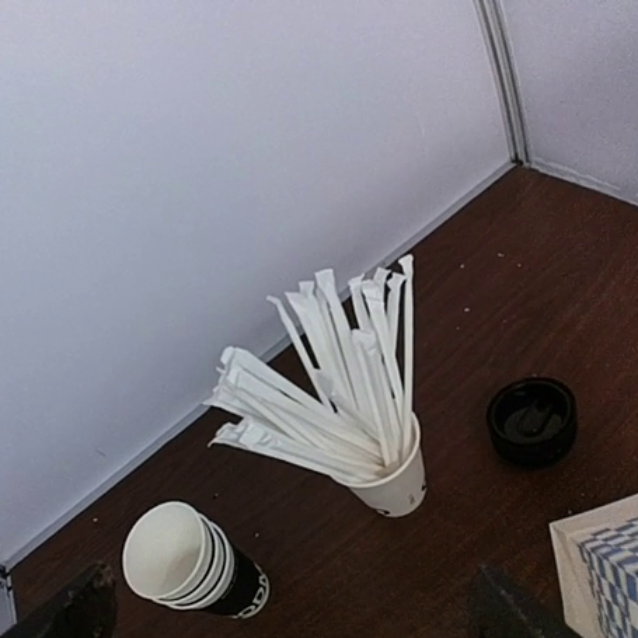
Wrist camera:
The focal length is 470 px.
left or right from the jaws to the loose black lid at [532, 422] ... right
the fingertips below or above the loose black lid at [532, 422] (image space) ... below
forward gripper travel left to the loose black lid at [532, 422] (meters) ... 0.29
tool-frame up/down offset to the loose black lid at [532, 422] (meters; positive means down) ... 0.15
